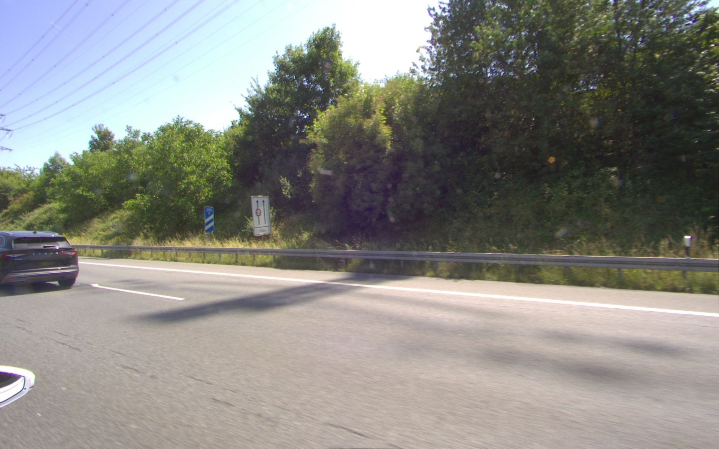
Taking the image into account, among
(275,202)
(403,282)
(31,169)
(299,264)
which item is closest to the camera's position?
(403,282)

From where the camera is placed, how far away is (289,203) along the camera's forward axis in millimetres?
24320

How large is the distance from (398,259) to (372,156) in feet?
19.6

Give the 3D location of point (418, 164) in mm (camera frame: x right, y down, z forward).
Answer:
(2792, -3097, 17678)

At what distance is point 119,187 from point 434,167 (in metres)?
35.9

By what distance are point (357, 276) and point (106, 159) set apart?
4176 centimetres

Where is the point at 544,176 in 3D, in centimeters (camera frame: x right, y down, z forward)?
(878, -253, 1750)

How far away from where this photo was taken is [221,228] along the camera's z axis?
24.8 m

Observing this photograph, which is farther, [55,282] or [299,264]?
[299,264]

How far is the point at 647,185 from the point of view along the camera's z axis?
589 inches

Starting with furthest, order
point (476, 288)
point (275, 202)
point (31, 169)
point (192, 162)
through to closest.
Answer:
point (31, 169) → point (192, 162) → point (275, 202) → point (476, 288)

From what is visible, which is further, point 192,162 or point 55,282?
point 192,162

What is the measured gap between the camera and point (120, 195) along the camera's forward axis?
129 feet

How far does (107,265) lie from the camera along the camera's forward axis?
17735mm

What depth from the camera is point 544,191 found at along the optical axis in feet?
53.1

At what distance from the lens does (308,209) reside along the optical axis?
942 inches

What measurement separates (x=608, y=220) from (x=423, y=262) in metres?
7.61

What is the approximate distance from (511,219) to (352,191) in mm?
7995

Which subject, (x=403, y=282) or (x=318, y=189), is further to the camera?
(x=318, y=189)

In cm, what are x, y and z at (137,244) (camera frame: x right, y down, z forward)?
(-1720, 98, 2849)

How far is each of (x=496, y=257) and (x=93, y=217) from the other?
140 ft

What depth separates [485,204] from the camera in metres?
17.7

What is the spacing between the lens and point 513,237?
15.2m
